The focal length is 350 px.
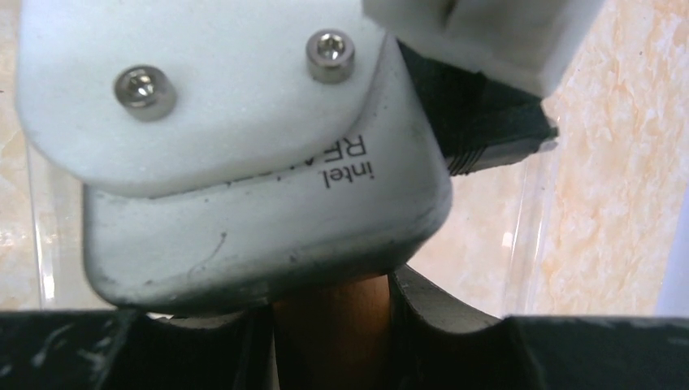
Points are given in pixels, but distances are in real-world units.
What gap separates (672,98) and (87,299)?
22.65 inches

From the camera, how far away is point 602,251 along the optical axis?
0.392 m

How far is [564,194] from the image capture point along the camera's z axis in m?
0.351

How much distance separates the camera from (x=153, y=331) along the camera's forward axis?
3.3 cm

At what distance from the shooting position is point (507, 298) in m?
0.350

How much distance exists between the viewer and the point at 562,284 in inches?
14.87

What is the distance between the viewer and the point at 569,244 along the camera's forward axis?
0.369 meters

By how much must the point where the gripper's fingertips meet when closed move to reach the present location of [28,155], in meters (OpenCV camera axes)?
(-0.171, -0.044, 0.044)

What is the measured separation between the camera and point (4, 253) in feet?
0.646

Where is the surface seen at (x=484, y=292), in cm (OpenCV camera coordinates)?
(13.5, 9.1, 33.7)

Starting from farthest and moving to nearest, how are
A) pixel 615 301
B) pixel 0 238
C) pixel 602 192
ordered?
pixel 615 301
pixel 602 192
pixel 0 238

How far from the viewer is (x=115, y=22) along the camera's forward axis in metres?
0.045

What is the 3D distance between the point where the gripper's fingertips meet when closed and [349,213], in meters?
0.104

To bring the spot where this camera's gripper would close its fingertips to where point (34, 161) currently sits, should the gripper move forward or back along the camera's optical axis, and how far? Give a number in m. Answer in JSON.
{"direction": "forward", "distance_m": 0.045}

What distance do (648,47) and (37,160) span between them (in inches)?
20.69

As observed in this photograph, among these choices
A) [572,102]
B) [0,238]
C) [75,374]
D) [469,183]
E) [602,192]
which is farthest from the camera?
[602,192]

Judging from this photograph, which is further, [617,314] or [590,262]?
[617,314]

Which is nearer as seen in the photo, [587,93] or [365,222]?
[365,222]

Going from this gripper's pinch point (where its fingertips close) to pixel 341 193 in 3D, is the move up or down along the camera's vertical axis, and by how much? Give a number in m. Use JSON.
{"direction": "up", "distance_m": 0.021}

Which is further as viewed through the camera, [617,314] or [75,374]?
[617,314]

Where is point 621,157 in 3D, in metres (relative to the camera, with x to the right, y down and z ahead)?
(0.296, -0.043, 0.372)

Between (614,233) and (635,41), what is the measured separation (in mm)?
203

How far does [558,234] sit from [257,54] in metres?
0.395

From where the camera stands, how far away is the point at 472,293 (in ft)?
1.090

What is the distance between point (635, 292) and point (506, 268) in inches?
9.01

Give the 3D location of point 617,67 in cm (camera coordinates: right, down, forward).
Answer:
(27.0, -12.9, 34.3)

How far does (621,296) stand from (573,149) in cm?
21.6
